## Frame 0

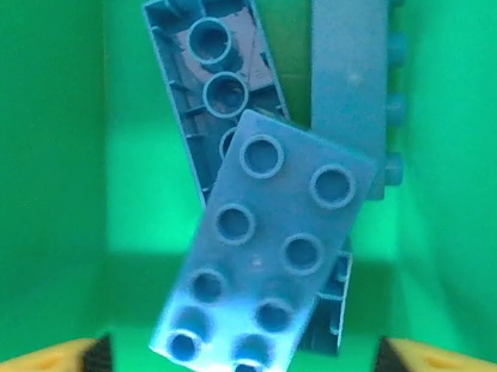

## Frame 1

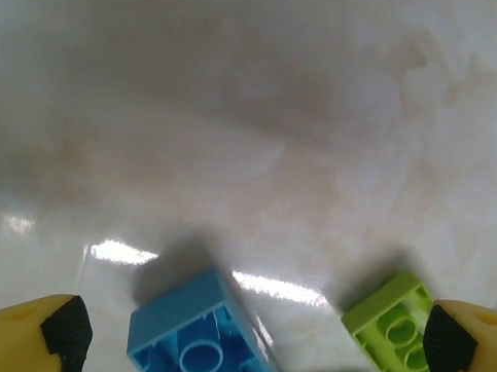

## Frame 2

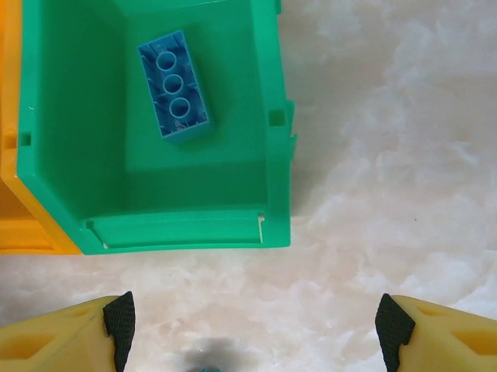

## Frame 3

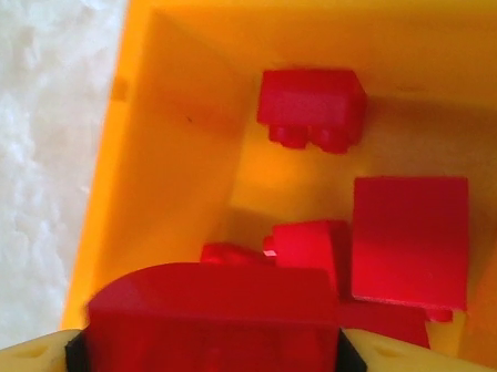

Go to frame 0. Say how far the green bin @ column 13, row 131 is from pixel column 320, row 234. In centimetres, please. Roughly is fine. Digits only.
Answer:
7
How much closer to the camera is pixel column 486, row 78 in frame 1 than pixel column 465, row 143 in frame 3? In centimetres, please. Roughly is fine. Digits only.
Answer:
2
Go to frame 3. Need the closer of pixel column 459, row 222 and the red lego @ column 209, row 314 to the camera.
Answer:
red lego @ column 209, row 314
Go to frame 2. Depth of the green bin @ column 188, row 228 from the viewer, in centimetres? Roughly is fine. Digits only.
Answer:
17
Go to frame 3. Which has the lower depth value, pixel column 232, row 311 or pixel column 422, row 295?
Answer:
pixel column 232, row 311
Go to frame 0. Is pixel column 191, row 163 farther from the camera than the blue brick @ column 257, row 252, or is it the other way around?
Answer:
pixel column 191, row 163
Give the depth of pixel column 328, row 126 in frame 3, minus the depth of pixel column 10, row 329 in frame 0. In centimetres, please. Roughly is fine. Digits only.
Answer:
4
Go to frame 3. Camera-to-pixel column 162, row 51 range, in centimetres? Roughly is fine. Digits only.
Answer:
13
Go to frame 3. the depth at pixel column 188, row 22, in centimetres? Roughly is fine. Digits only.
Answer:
13
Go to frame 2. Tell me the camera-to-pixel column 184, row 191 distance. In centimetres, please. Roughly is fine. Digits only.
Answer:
21
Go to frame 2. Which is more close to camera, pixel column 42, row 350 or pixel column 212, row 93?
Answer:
pixel column 42, row 350
